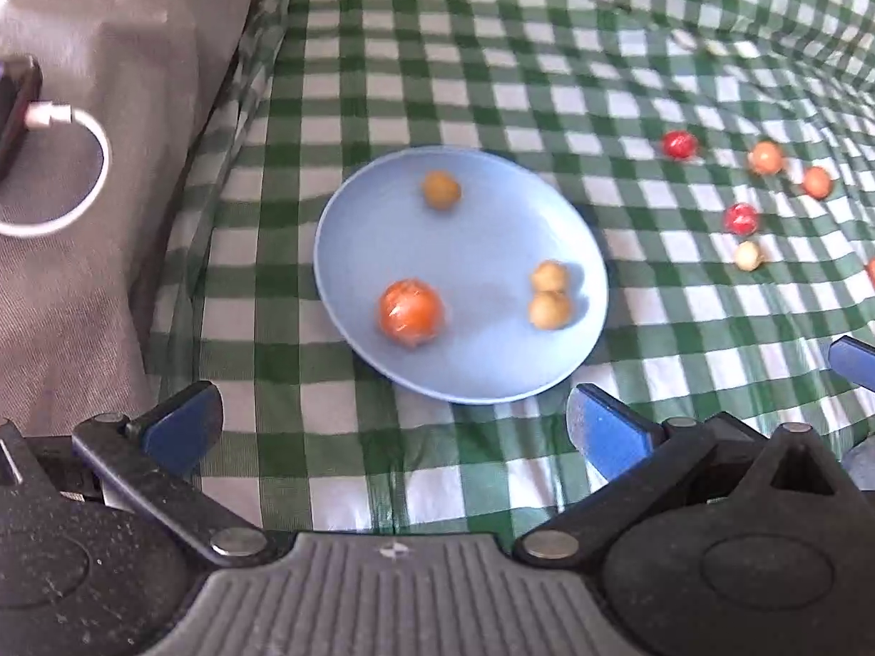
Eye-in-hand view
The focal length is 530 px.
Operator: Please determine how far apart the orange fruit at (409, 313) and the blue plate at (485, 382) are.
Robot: around 63 mm
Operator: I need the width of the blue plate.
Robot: around 194 mm
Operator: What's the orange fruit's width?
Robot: around 40 mm
